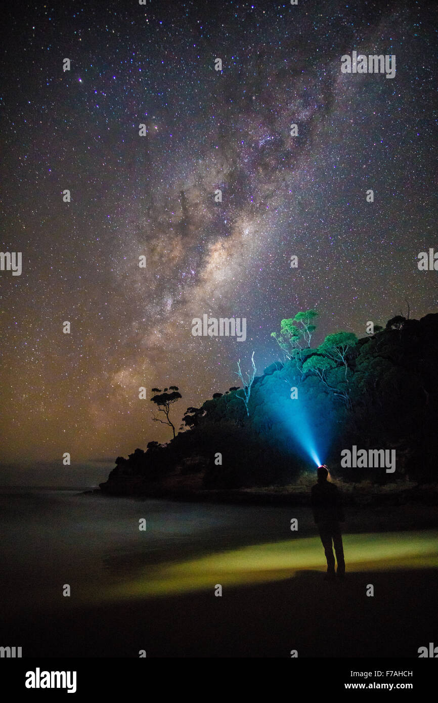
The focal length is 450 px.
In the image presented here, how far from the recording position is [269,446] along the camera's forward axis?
1398 inches

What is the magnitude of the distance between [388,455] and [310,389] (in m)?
6.65

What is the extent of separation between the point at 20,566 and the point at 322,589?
909 centimetres

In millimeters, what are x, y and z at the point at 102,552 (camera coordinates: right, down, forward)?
(-3638, 6302, 14242)

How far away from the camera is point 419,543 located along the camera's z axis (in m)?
11.0

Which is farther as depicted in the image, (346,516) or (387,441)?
(387,441)

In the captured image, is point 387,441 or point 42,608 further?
point 387,441

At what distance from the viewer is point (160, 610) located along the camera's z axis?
678 cm

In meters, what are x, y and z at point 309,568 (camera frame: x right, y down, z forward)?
(1.71, 4.12, 8.62)

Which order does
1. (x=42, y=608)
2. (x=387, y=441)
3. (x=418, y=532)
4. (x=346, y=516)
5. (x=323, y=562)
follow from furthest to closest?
1. (x=387, y=441)
2. (x=346, y=516)
3. (x=418, y=532)
4. (x=323, y=562)
5. (x=42, y=608)

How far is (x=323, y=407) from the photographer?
103 feet

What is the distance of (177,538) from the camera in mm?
17234

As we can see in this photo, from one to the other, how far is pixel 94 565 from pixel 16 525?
17.7m

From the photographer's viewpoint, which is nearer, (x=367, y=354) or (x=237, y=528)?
(x=237, y=528)

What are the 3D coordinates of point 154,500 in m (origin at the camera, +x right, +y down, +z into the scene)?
(-6.17, 14.30, 43.47)

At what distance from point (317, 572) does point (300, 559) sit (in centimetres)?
178

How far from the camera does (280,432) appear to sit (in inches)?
1348

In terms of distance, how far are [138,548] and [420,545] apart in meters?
8.57

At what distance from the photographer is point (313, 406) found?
1243 inches

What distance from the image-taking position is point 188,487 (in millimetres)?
46406

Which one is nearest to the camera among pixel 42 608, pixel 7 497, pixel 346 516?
pixel 42 608

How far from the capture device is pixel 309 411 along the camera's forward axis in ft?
104

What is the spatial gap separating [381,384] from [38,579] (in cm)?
2321
